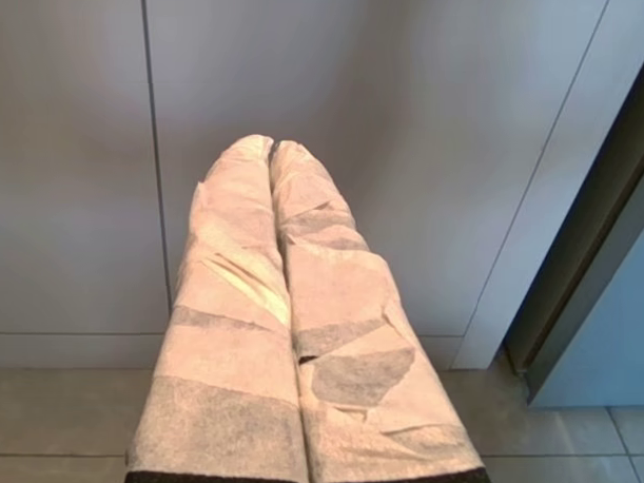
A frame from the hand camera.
Question: How far does the surface at <99, 359> sit from the surface at <580, 459>?
Answer: About 30.1 inches.

Question: Depth of the surface at <188, 97> from the viewer?
Answer: About 29.1 inches.

Question: hey which is further back, the surface at <580, 459> or the surface at <65, 37>
Answer: The surface at <580, 459>.

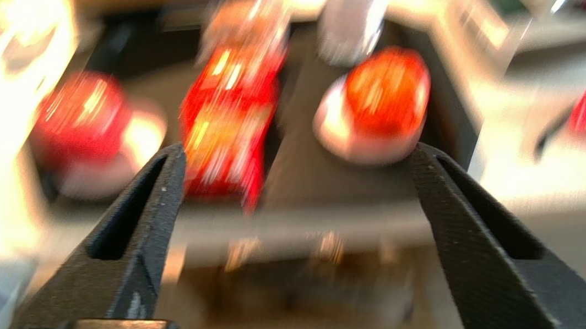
Question: How far does the surface at <338, 221> sit from the surface at <213, 122>?
Answer: About 5.9 inches.

Question: Depth of the surface at <440, 113> from the viewer?
Answer: About 14.0 inches.

Question: hey which is further back, the surface at <564, 195> or the surface at <510, 92>
Answer: The surface at <510, 92>.

